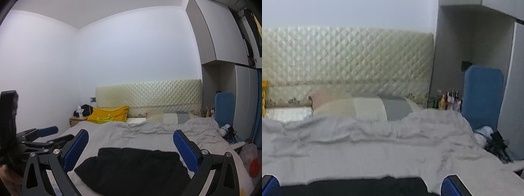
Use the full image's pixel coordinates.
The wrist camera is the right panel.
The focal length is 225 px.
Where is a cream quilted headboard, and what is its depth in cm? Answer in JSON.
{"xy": [310, 60], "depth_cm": 140.5}
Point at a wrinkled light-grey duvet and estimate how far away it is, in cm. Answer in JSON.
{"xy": [350, 151], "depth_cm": 95.4}
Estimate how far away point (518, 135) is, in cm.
155.6
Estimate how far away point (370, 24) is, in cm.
147.2
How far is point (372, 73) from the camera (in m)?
1.510
